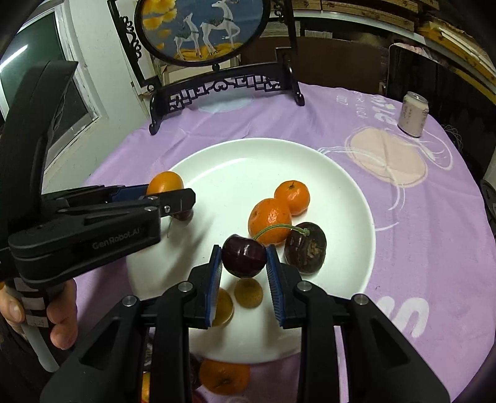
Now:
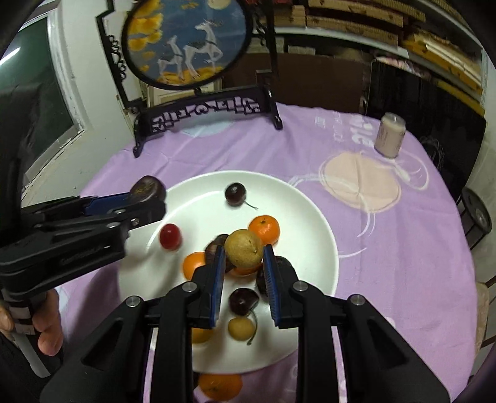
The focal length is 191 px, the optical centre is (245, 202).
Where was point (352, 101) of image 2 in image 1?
[371, 85]
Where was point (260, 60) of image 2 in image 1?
[277, 41]
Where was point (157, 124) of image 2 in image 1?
[174, 102]
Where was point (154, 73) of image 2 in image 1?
[170, 51]
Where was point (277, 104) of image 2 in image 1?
[298, 82]
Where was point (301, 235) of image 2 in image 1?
[332, 204]
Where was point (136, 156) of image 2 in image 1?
[153, 133]
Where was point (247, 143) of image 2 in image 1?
[269, 117]
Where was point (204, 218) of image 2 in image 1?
[226, 186]
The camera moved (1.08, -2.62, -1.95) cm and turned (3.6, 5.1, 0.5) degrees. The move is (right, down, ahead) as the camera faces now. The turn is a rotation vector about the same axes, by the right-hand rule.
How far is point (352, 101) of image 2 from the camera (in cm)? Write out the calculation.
Match in image 1: (371, 85)
Lens distortion: too large to triangulate
Estimated depth: about 83.7 cm
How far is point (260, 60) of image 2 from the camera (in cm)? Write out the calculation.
Match in image 1: (277, 41)
Lens distortion: too large to triangulate
Estimated depth: about 85.9 cm
